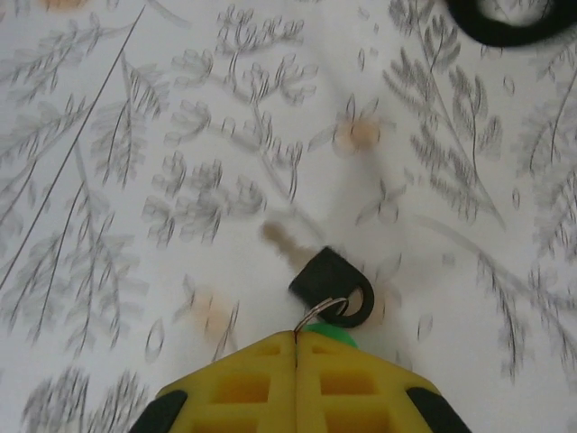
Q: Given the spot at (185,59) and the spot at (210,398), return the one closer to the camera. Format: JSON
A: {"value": "spot at (210,398)"}
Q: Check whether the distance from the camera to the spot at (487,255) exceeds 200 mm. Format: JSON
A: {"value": false}
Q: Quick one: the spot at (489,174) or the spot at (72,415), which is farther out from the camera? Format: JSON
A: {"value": "spot at (489,174)"}
